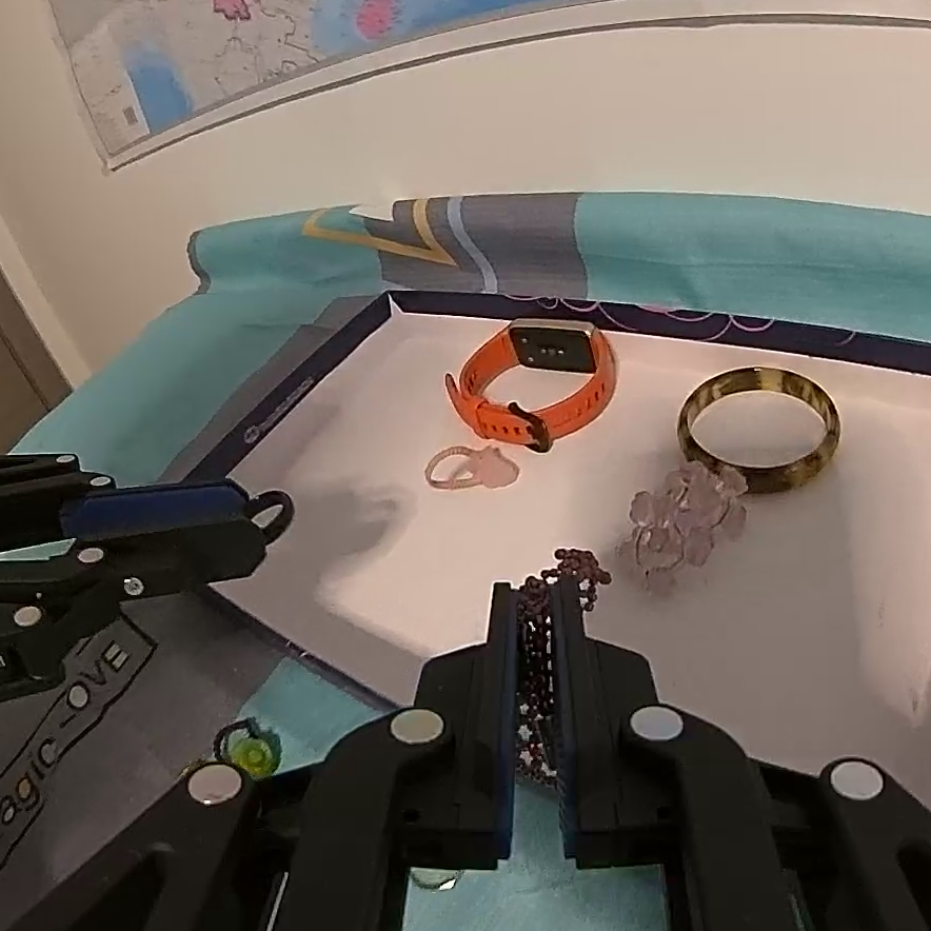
[request] open gripper how much for the orange watch seen at (574, 348) (inches)? Digits only.
[reply] 2.7
[request] What is the depth value of the orange watch seen at (574, 348) (inches)? Digits only.
[reply] 11.1
